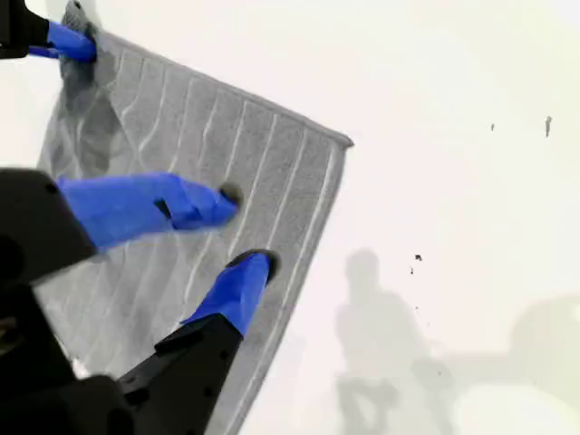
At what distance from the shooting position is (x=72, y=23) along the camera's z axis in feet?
1.149

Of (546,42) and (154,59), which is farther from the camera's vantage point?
(154,59)

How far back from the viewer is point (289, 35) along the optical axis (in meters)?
0.247

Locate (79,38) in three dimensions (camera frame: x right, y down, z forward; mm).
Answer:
(-169, -141, 325)

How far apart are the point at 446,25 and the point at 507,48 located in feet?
0.104

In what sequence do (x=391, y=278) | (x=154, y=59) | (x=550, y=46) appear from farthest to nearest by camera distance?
(x=154, y=59)
(x=391, y=278)
(x=550, y=46)

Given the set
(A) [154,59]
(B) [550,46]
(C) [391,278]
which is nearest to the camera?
(B) [550,46]

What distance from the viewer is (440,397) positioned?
223 millimetres

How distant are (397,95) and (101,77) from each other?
0.807 feet

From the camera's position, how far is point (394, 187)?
0.735 feet

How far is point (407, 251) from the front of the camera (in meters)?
0.224

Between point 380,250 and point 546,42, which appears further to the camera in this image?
point 380,250

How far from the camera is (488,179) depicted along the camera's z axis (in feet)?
0.667

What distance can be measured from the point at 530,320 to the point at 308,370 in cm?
12.9

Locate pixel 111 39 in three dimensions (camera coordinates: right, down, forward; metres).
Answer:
(-0.145, -0.141, 0.326)

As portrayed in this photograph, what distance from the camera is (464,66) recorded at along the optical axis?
0.666 ft

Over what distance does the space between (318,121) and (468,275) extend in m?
0.118

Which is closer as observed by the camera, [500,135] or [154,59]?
[500,135]

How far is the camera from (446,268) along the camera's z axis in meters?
0.216

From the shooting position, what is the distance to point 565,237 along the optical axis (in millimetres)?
191

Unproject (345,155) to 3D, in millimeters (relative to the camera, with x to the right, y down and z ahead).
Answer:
(30, -35, 235)

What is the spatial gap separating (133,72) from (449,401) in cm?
31.0

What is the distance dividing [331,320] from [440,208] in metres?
0.092
